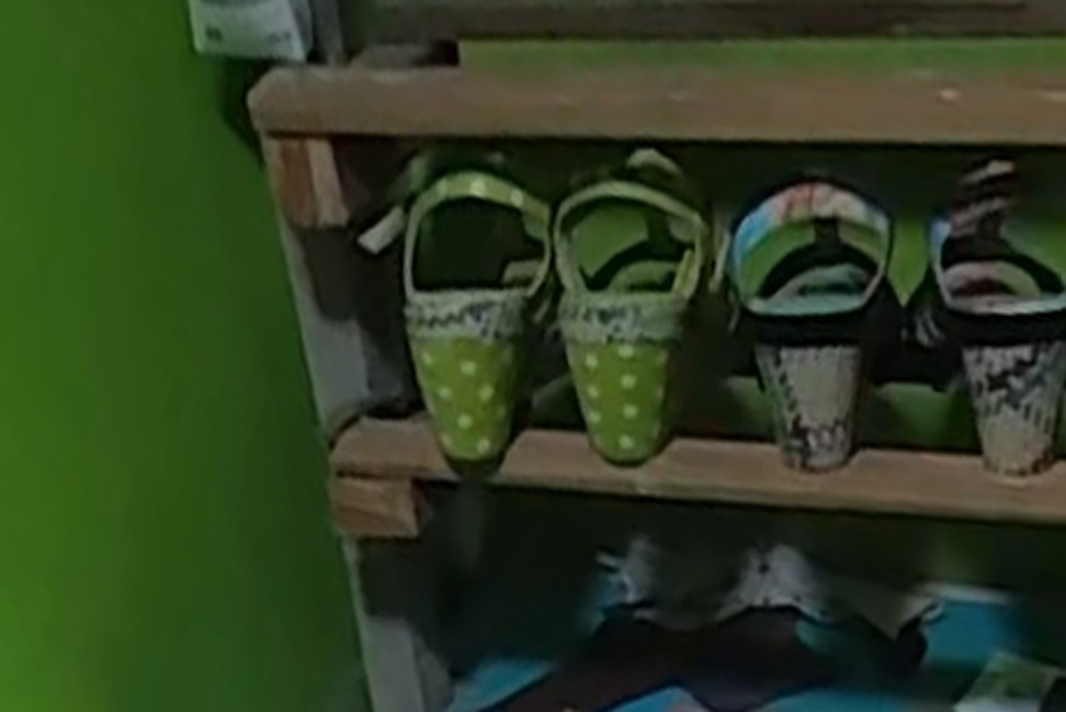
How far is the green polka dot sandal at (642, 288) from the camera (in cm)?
89.3
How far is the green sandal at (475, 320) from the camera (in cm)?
90.0
